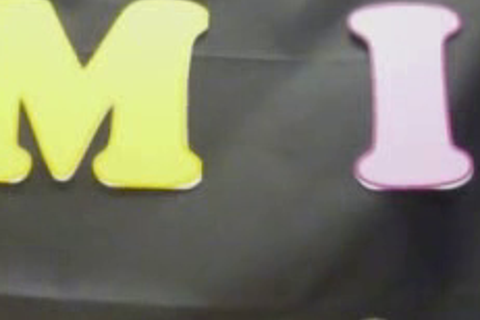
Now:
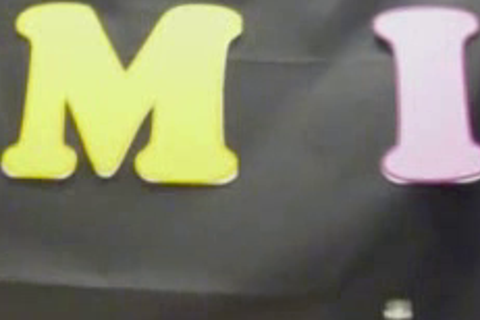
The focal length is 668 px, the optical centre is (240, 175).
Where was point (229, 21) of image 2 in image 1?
[195, 16]
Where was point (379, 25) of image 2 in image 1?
[354, 23]
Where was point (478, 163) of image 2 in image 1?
[459, 168]
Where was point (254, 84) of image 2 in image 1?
[221, 82]
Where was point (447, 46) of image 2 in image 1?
[427, 45]
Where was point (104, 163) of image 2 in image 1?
[61, 166]
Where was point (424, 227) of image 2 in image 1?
[400, 237]
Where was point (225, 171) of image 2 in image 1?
[189, 175]
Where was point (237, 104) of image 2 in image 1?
[203, 105]
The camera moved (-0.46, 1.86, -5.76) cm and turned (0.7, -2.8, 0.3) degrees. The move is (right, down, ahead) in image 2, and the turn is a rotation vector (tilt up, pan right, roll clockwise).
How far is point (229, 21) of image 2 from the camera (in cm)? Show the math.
Match in image 1: (195, 16)
Lens distortion: too large to triangulate
Estimated depth ≈ 98.9 cm
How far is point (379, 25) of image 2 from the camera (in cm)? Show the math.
Match in image 1: (354, 23)
Lens distortion: too large to triangulate
Estimated depth ≈ 96.7 cm
